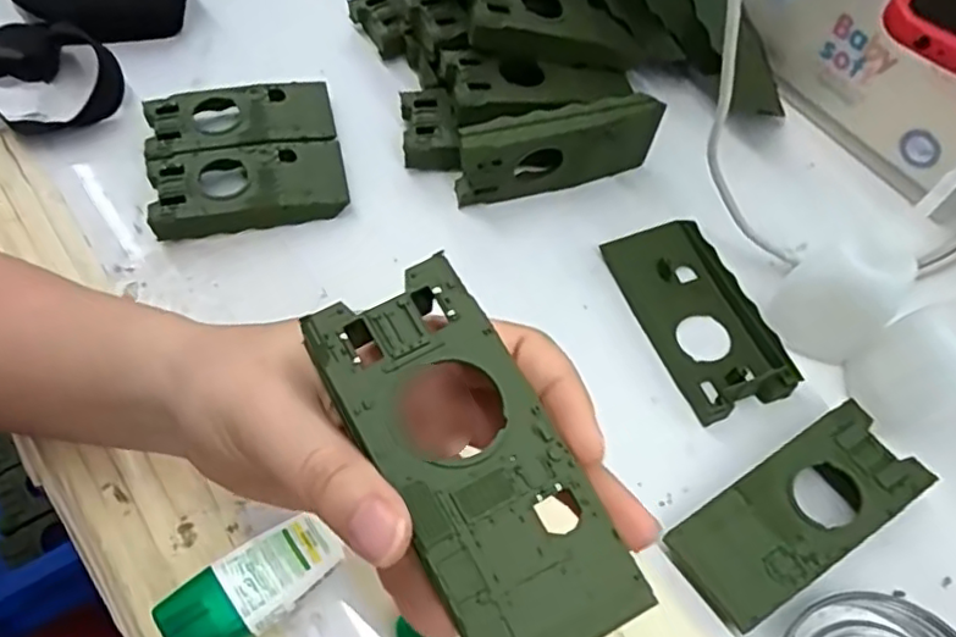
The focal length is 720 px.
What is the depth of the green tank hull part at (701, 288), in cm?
34.6
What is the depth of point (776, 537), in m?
0.288
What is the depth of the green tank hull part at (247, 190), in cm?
39.2
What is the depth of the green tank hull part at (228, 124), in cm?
41.1
